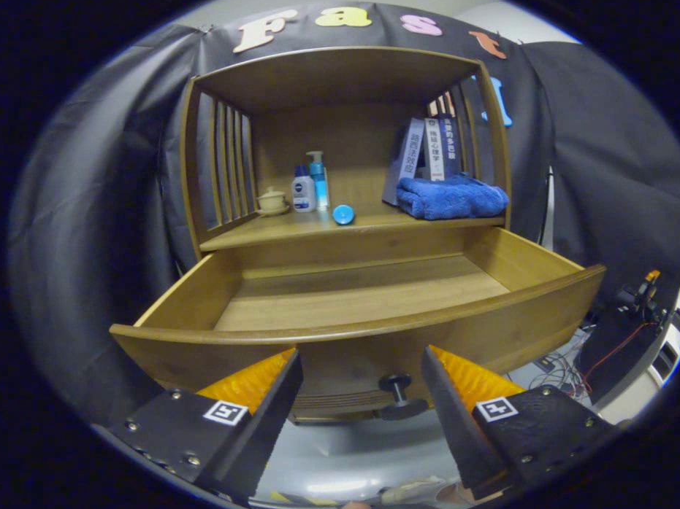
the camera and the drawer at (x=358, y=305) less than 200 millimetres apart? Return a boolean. false
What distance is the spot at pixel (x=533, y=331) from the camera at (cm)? 14.6
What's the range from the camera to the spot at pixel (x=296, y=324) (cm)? 33.4
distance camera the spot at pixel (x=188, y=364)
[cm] 14.2
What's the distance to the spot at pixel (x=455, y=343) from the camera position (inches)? 5.5
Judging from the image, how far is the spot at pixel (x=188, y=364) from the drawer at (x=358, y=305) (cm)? 27.1
